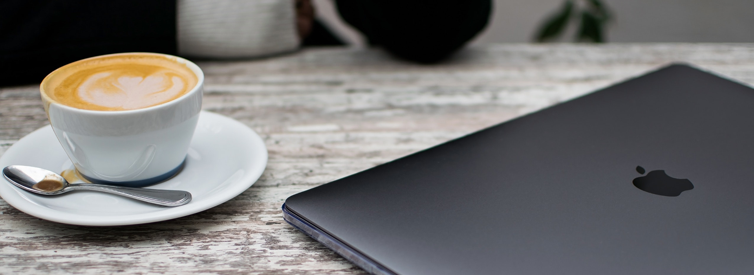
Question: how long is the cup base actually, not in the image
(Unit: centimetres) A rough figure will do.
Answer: roughly 7 centimetres

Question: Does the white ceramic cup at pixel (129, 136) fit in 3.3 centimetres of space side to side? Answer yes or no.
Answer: no

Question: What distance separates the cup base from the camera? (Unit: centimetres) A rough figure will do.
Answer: roughly 37 centimetres

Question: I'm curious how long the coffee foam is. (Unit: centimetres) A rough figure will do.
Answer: roughly 10 centimetres

